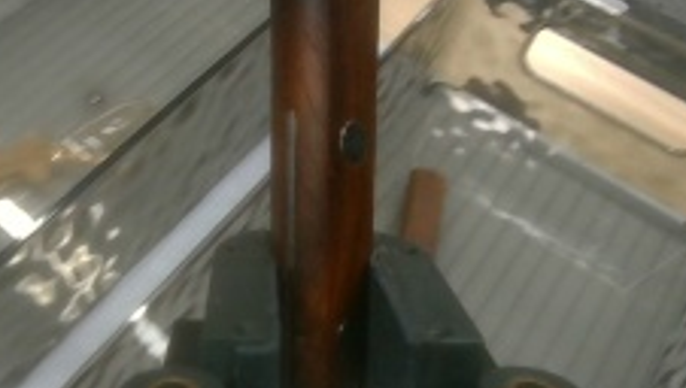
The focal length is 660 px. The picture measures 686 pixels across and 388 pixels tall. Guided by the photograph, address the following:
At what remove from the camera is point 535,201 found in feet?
1.046

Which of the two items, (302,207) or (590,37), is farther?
(590,37)

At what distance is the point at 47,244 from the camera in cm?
19.4

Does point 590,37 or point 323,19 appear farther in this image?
point 590,37

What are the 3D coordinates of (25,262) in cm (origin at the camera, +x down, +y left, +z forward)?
(2.0, 9.6, 18.8)

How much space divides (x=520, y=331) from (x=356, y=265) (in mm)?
209

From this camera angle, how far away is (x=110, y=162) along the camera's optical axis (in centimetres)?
20.3

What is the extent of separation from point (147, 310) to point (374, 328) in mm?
111

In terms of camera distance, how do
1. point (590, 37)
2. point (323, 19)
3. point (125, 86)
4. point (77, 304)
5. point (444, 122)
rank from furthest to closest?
1. point (444, 122)
2. point (125, 86)
3. point (590, 37)
4. point (77, 304)
5. point (323, 19)

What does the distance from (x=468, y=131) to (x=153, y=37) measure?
0.165m

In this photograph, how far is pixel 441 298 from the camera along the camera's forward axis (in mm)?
83

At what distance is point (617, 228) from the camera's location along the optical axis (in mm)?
318

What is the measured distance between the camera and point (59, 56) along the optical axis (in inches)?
12.52

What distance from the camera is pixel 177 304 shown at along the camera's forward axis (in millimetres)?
196

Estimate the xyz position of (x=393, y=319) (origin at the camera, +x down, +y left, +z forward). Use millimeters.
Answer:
(15, -6, 80)

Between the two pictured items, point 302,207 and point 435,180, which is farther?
point 435,180

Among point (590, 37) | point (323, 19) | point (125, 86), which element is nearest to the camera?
point (323, 19)

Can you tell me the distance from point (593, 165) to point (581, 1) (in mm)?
83

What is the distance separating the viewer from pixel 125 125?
30.2 cm

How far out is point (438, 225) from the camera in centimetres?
28.7

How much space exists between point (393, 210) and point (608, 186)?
106 millimetres

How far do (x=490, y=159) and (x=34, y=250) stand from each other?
0.216 meters

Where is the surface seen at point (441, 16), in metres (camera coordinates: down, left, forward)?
(-0.075, -0.041, 0.295)
